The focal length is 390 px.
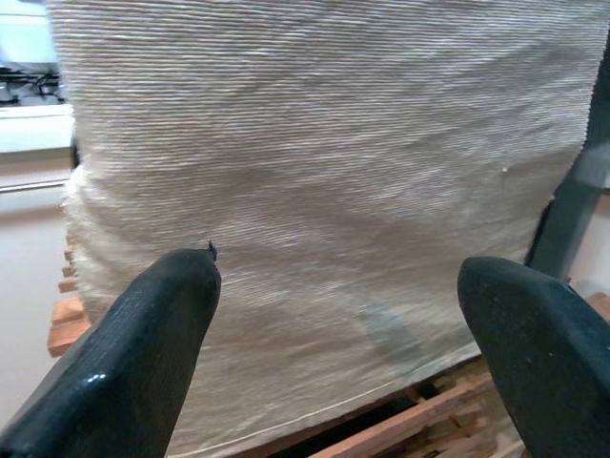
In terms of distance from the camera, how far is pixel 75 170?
176 millimetres

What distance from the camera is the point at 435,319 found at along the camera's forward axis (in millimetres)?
310

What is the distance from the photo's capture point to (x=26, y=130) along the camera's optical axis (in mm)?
509

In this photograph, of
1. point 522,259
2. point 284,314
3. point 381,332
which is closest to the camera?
point 284,314

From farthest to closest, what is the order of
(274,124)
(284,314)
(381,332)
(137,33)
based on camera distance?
1. (381,332)
2. (284,314)
3. (274,124)
4. (137,33)

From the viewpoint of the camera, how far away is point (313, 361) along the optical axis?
0.26 meters

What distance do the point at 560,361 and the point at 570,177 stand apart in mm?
311

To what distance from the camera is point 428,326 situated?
311 millimetres

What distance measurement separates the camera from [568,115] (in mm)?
270

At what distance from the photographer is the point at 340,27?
169 mm

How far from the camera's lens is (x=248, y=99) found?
0.541 ft

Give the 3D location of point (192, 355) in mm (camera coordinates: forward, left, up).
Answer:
(82, 25, -27)

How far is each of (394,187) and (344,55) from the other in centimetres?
7.9

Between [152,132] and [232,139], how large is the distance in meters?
0.03

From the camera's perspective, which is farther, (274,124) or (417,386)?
(417,386)

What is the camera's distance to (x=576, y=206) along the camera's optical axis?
34.1 centimetres

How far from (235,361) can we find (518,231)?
0.24 m

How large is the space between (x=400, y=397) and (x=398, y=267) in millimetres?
136

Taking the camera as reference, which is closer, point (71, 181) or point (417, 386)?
point (71, 181)

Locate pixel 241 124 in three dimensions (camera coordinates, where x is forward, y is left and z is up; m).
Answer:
(0.168, 0.029, 0.045)

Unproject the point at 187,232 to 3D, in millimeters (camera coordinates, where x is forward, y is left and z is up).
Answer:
(181, 56, -2)

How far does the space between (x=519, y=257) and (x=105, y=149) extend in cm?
32.4
